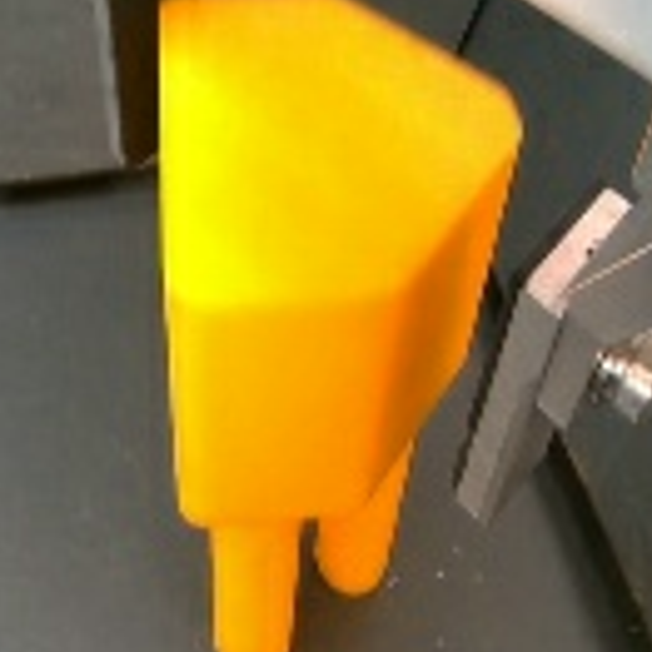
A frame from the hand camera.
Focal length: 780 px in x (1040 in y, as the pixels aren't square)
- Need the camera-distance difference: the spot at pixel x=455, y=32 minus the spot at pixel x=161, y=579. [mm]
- Around 101 millimetres.
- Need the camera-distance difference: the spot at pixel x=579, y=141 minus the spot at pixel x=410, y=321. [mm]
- Around 132 millimetres.
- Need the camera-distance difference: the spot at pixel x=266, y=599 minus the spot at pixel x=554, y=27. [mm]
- Around -110 millimetres.
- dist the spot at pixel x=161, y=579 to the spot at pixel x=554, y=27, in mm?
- Around 185 millimetres.
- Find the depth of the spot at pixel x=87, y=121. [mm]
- Around 265 millimetres.
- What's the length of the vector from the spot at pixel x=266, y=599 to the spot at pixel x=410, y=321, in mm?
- Around 68 millimetres.
